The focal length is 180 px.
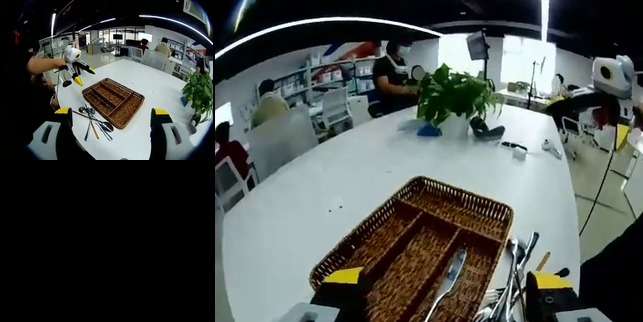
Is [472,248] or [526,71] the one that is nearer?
[472,248]

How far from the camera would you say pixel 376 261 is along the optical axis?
249mm

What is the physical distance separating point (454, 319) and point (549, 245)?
10.14 inches

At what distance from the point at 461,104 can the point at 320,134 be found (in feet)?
9.160

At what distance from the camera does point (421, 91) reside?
71.1 centimetres

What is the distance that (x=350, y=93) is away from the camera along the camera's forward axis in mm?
3523

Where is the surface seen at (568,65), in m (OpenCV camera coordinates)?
(3.665, -2.893, 3.236)

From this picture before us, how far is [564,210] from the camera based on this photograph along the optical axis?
37.3 cm

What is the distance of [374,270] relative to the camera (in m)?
0.243

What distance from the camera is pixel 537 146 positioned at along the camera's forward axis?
2.450 feet

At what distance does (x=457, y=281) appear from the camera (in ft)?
0.806

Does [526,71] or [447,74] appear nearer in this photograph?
[447,74]

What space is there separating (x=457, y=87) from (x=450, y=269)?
0.589 metres

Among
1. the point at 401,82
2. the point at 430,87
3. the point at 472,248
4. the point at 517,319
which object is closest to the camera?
the point at 517,319

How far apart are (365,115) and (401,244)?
2954 millimetres

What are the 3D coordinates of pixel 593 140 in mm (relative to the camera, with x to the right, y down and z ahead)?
(3992, -730, 2976)

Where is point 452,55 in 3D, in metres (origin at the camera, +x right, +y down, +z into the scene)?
(0.629, -3.472, 4.997)

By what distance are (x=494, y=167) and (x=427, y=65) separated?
19.869 ft

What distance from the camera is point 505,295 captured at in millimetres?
205

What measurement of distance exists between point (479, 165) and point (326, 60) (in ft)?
17.602

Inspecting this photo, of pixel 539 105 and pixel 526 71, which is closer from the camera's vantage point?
pixel 539 105

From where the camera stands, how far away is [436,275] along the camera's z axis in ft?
0.818

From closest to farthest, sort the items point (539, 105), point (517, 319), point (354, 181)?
1. point (517, 319)
2. point (354, 181)
3. point (539, 105)
